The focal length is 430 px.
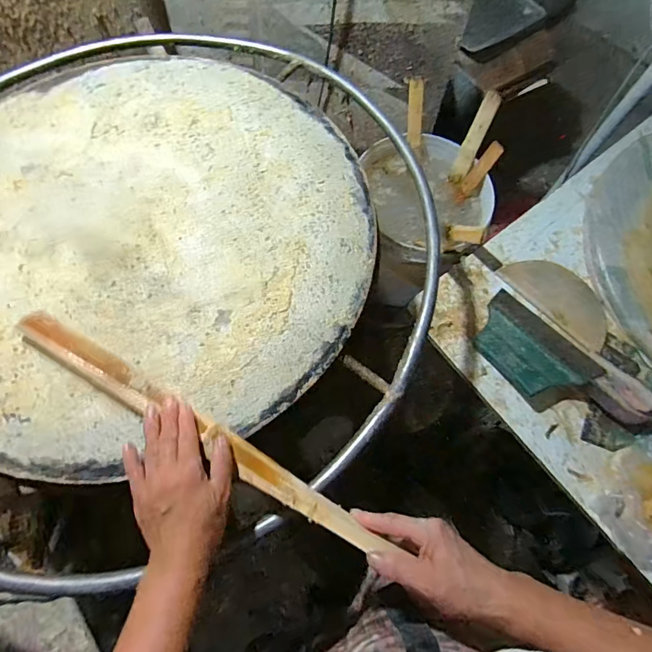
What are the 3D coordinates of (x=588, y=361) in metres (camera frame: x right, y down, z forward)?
(0.420, 0.052, 0.700)

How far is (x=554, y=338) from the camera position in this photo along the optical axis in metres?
0.733

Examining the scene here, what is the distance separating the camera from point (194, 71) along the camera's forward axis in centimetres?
68.1

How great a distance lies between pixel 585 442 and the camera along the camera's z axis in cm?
69.6

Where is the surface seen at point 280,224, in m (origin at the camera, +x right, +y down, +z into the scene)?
(-0.062, -0.143, 0.590)

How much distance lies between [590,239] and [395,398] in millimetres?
548

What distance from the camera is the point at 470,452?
1273 mm

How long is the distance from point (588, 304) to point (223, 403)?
64.1 centimetres

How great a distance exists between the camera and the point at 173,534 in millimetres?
419

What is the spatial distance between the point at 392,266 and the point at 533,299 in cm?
25.7

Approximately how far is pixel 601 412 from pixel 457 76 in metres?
0.902

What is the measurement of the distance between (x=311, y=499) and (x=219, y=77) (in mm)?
642

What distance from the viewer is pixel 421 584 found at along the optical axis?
1.395 ft

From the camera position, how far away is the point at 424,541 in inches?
17.33

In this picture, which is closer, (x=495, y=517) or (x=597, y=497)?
(x=597, y=497)

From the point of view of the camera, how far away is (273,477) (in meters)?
0.480

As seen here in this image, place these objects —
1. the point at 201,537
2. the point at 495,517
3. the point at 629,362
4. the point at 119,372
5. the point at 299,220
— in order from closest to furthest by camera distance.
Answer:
the point at 201,537
the point at 119,372
the point at 299,220
the point at 629,362
the point at 495,517

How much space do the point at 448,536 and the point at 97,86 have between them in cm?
79.1

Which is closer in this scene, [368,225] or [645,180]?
[368,225]

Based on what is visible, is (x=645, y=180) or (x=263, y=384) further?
(x=645, y=180)

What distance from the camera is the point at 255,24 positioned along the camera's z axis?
0.840 metres

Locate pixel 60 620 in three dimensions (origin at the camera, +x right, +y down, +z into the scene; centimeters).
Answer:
(-35.5, 39.0, 63.8)

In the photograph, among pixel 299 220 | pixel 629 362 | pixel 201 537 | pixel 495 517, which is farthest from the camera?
pixel 495 517
